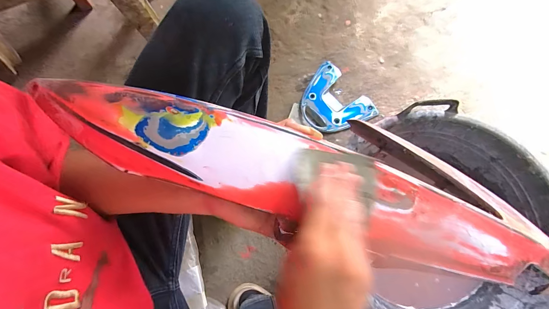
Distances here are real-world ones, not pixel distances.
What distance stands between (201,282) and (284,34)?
0.727m

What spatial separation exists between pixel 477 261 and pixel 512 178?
36.0cm

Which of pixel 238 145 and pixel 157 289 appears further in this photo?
pixel 157 289

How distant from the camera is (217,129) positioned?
252 millimetres

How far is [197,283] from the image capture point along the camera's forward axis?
0.494 meters

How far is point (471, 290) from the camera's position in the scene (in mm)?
577

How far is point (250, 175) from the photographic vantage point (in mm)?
249

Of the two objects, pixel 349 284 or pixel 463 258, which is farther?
pixel 463 258

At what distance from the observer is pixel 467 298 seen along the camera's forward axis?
574 mm

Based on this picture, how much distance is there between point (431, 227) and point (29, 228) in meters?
0.389

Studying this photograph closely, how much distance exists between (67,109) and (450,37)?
995 millimetres

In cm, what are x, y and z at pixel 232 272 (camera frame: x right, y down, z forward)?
(-10.1, 28.8, 64.6)

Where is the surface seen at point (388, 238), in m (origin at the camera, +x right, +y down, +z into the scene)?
(0.122, 0.090, 0.284)

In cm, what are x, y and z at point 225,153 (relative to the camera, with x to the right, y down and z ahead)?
(-4.6, -0.1, 24.8)

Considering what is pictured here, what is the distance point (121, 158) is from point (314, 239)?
0.190 meters

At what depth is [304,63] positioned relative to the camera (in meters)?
0.800

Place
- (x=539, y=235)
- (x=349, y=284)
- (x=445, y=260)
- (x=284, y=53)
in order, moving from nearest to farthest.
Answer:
(x=349, y=284)
(x=445, y=260)
(x=539, y=235)
(x=284, y=53)

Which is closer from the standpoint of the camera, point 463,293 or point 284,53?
point 463,293

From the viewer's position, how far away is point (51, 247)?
0.238m

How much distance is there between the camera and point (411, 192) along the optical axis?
11.44 inches

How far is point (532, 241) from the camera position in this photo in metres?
0.360

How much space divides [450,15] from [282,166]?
36.72 inches

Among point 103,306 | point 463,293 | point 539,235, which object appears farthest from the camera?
point 463,293
